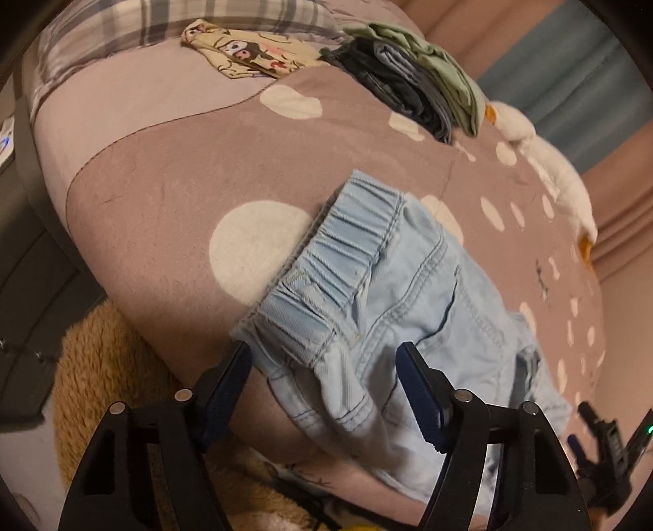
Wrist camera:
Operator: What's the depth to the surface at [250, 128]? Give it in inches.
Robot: I'd say 6.8in.
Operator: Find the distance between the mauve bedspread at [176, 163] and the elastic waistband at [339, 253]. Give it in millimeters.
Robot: It's about 124mm.
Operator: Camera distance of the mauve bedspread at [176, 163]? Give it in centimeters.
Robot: Roughly 13.1cm from the viewpoint.
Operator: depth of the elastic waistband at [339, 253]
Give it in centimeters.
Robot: 11.1cm.
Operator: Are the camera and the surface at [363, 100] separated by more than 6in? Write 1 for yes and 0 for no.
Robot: 1
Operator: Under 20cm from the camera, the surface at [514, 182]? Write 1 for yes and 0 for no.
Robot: 0
